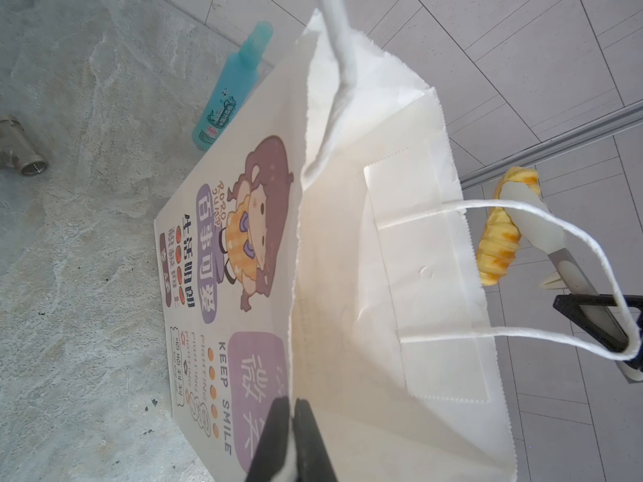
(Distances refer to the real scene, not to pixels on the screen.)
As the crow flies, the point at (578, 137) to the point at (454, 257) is 31 inches.
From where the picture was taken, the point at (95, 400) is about 9 inches away.
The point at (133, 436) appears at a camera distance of 9 inches.
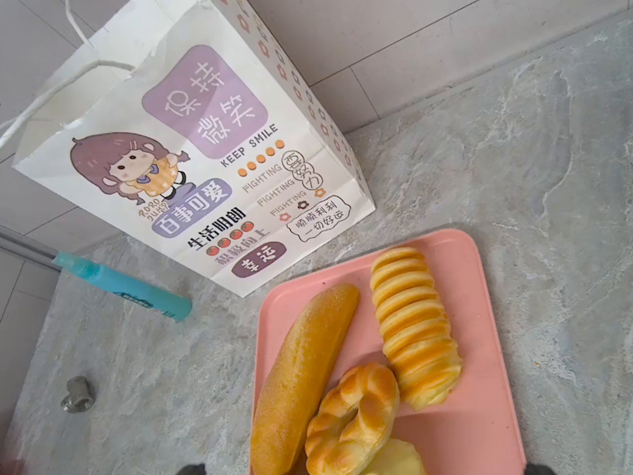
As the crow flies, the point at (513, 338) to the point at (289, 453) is 9 inches.
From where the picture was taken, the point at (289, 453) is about 15 inches away.
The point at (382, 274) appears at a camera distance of 16 inches.
